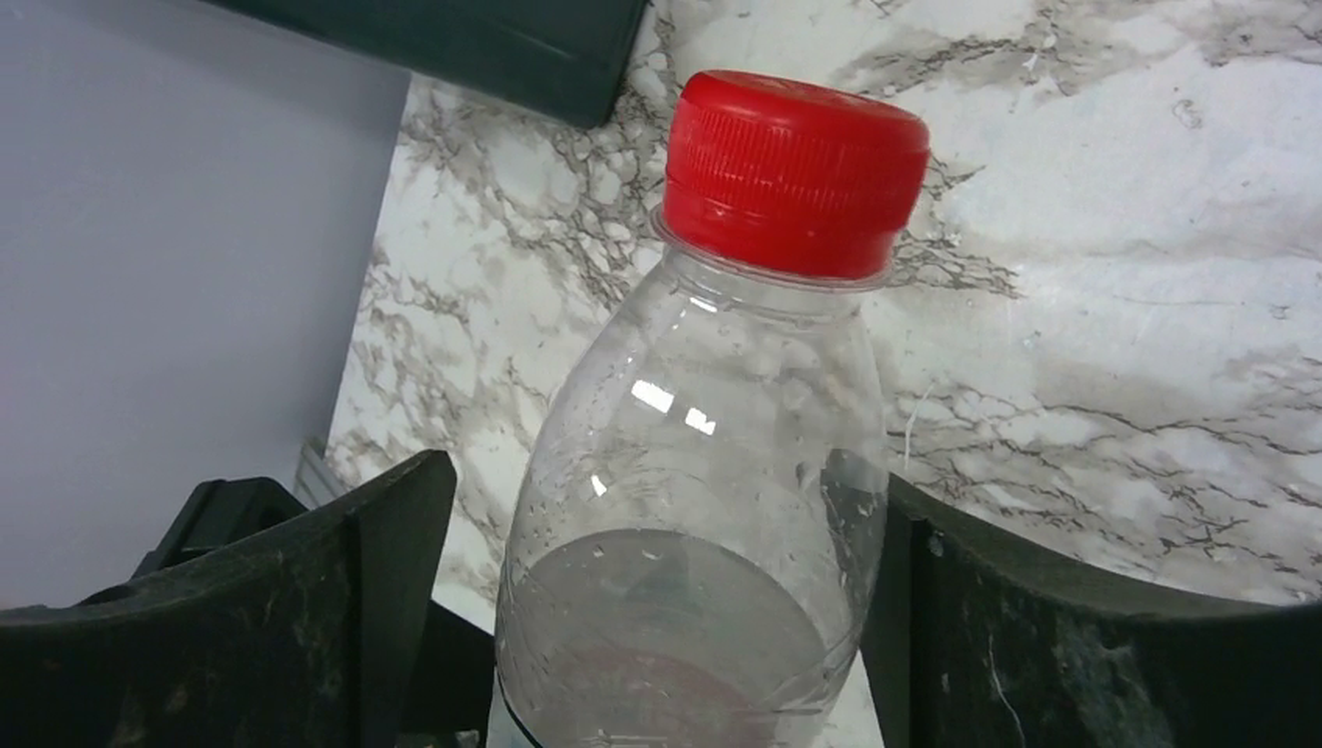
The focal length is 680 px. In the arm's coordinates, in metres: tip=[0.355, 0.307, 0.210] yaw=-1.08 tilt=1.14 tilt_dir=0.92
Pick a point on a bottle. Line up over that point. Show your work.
Bottle: at (696, 544)
Going straight down, the gripper lands at: (942, 452)
Offset right in the picture ~ 0.044 m (as if seen from straight overhead; perspective puts the point's pixel left of the landing spot)
Offset up in the picture ~ -0.010 m
Picture right, in the arm's axes = (cos(yaw), sin(yaw)) = (cos(-1.08), sin(-1.08)) = (0.471, -0.882)
Picture up, in the arm's axes = (-sin(yaw), cos(yaw)) = (0.882, 0.471)
Move = offset right * picture right + offset up * picture up = 0.044 * (0.471, -0.882) + (-0.010) * (0.882, 0.471) = (0.012, -0.044) m
New position = tip + move = (0.355, 0.307) + (0.012, -0.044) = (0.367, 0.263) m
Distance to move = sqrt(0.012**2 + (-0.044)**2) = 0.046 m
Lined up before the move (within 0.02 m)? 0.046 >= 0.02, so no
